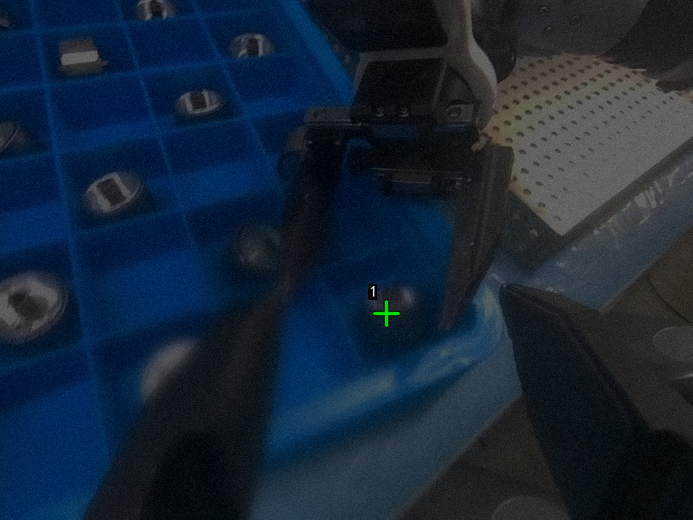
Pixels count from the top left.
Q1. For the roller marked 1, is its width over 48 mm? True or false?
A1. false

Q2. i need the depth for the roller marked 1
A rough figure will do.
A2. 203 mm

